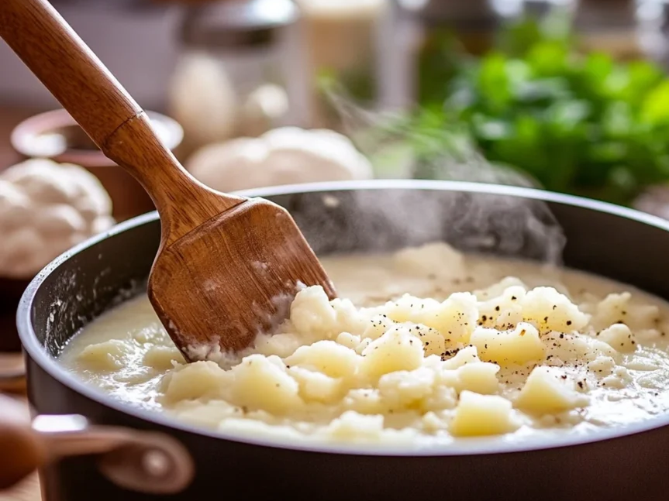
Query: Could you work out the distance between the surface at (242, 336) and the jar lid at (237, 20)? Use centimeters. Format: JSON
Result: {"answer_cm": 48.2}
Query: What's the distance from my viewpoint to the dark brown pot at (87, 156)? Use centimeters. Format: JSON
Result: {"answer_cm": 109.0}
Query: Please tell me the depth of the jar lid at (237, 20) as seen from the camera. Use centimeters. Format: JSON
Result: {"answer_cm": 125.4}
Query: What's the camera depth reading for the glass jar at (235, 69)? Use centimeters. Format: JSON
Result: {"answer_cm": 126.2}
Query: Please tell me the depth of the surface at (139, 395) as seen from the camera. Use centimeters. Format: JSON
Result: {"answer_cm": 79.3}
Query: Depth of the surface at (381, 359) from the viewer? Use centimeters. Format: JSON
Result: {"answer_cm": 77.1}
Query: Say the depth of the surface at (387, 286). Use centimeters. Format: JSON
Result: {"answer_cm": 92.5}
